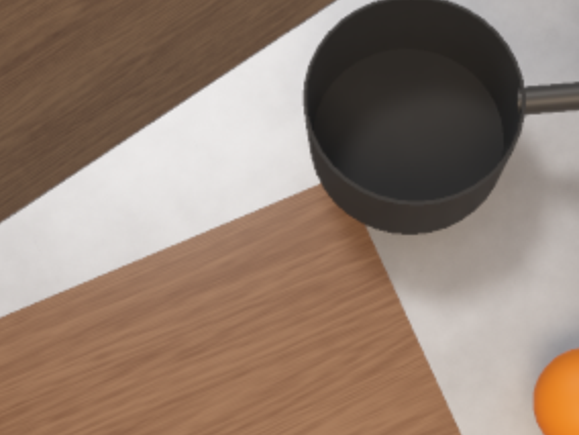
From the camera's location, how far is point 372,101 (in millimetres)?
1036

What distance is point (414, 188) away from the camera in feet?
3.327

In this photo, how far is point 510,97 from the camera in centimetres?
97.8

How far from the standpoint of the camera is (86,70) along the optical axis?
1.844 m

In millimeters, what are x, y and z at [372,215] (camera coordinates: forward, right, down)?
(973, 65, -2)

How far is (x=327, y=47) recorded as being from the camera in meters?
0.968

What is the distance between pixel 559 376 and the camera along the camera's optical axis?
2.972 ft

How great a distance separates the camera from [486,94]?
1.034m

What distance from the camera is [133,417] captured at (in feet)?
3.205

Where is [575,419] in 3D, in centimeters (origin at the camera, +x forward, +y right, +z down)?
(89.2, 21.0, 14.8)

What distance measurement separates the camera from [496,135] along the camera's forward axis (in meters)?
1.024
